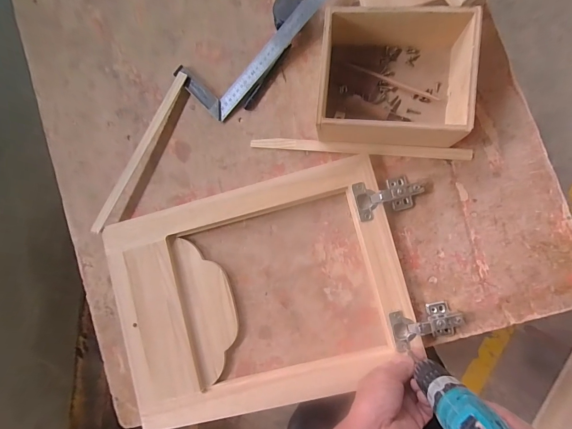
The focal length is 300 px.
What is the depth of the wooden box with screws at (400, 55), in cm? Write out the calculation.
Edge pixels: (320, 76), (478, 76)
Real size ~ 23.8 cm
Apparent size = 478 - 320 = 158 px
Distance = focal length * real size / apparent size = 300 * 23.8 / 158 = 45.2 cm
